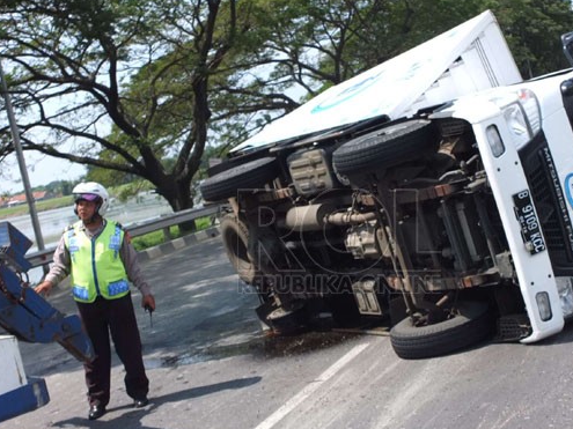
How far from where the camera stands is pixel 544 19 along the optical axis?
5393 centimetres

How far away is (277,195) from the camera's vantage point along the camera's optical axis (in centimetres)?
788

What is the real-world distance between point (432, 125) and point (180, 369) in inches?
132

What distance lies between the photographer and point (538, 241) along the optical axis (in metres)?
6.44

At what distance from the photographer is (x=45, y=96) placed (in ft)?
76.9

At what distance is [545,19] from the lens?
5414 centimetres

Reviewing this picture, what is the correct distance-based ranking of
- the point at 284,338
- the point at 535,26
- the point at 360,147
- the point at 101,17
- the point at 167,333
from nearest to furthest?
the point at 360,147
the point at 284,338
the point at 167,333
the point at 101,17
the point at 535,26

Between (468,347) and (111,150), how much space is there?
787 inches

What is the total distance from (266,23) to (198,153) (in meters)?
4.54

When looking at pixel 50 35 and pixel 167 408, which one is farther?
pixel 50 35

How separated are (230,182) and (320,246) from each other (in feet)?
3.12

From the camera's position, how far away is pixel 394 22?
34.1 meters

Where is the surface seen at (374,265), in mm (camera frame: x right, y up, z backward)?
(718, -416, -7529)

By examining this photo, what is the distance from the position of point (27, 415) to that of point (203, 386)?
154 centimetres

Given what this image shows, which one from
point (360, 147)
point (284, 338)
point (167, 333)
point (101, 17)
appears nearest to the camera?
point (360, 147)

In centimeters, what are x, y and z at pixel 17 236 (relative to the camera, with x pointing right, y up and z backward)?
(-203, -17, -714)

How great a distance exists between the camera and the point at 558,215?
668cm

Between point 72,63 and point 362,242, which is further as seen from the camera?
point 72,63

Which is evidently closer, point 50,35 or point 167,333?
point 167,333

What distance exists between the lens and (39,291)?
7182 mm

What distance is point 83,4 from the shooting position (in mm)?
19626

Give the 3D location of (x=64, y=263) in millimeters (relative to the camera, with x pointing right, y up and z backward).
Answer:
(-1750, -386, -7412)

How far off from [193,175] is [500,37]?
1918 cm
